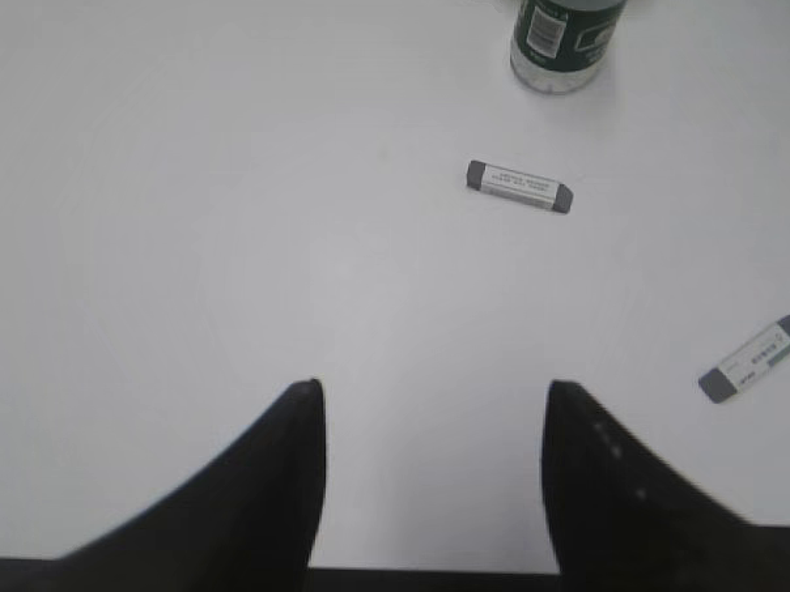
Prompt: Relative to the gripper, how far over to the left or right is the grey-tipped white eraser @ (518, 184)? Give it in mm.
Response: right by 55

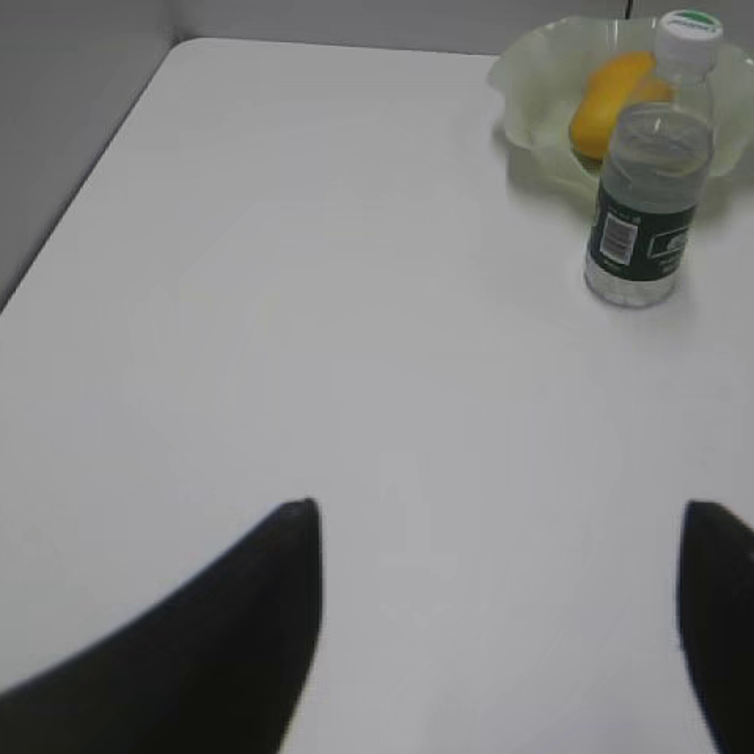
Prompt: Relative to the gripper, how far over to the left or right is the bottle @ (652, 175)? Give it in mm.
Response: right by 87

